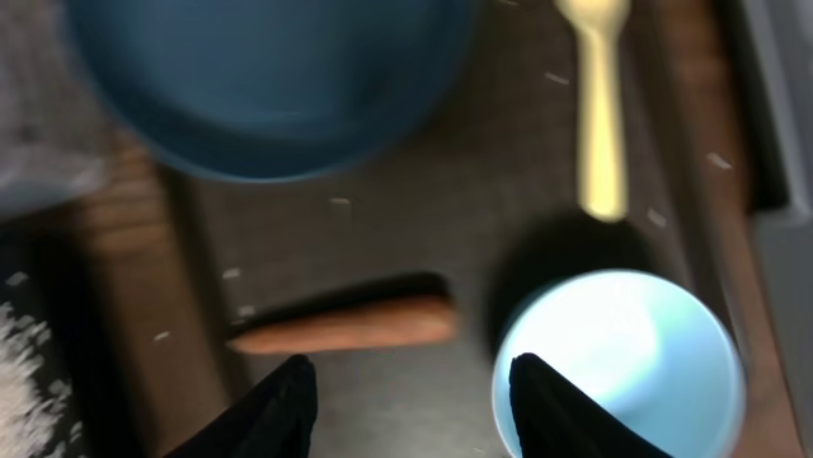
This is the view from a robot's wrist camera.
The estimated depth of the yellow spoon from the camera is 23.6 cm.
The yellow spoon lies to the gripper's right.
